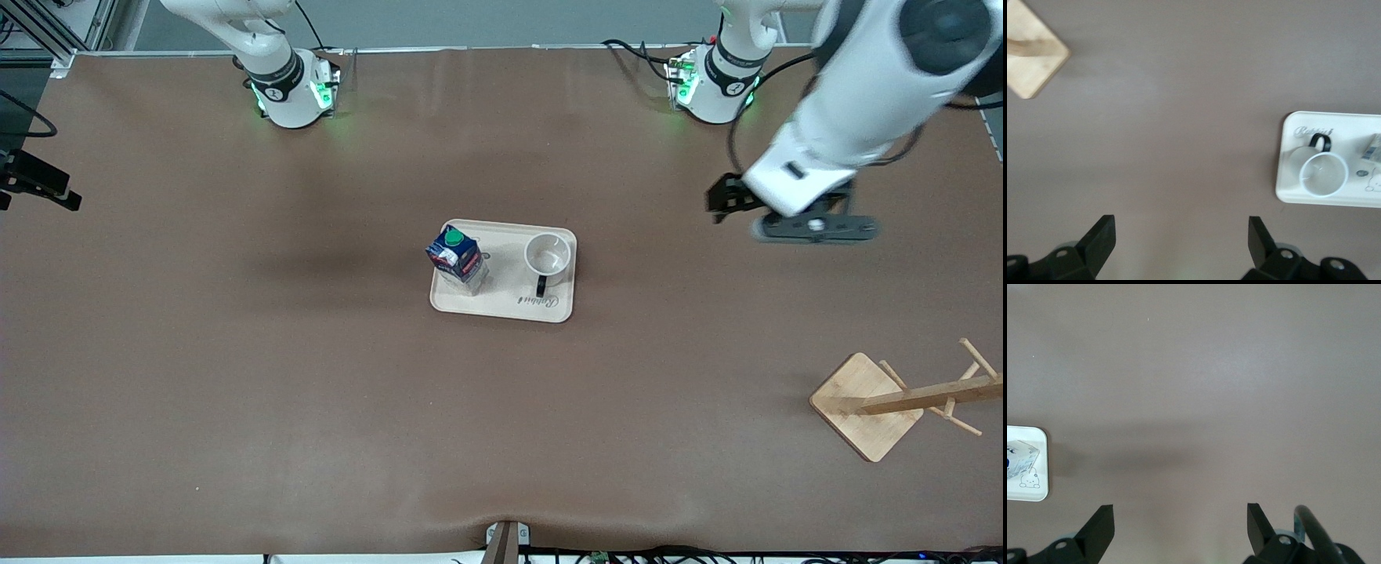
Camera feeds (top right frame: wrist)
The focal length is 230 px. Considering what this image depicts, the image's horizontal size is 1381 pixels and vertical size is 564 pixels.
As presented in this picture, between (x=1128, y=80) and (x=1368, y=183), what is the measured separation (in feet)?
2.04

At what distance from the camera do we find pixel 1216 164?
546 millimetres

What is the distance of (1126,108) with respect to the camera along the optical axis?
52.9cm

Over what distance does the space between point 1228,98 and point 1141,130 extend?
0.22 meters

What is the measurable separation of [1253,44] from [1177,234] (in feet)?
1.62

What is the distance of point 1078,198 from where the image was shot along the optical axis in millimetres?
578

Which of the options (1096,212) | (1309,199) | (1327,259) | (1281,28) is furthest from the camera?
(1096,212)

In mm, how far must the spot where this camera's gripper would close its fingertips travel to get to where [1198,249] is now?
481

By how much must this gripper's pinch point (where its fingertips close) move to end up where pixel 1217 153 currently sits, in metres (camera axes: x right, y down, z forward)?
(0.061, -0.037, 0.376)

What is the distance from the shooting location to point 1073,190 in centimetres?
57.4

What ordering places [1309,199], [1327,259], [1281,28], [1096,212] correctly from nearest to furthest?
[1327,259]
[1281,28]
[1309,199]
[1096,212]

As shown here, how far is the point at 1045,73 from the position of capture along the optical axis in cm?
51.1

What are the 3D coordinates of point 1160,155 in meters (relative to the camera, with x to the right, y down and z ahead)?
(-0.087, 0.033, 0.548)

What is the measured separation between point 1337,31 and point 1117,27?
0.48 meters

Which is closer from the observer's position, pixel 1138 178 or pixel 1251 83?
pixel 1251 83

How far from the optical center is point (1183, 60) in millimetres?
504

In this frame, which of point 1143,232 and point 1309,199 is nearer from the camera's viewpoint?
point 1309,199

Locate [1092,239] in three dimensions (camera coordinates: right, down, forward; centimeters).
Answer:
(-5.5, 5.1, 11.9)

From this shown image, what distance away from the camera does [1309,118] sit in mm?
513

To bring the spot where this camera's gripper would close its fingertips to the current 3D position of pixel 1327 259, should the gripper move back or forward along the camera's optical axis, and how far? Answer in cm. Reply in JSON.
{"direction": "back", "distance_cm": 6.5}

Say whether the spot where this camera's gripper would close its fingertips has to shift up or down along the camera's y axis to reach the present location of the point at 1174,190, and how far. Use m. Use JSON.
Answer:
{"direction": "down", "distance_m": 0.057}

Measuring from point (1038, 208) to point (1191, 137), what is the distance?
447 mm

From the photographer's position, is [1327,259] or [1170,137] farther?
[1170,137]

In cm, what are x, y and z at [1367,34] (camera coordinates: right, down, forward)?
(36.5, -23.0, 47.8)

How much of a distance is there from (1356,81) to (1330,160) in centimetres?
18.3

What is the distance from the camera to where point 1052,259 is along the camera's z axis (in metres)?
0.10

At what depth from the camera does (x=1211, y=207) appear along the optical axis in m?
0.57
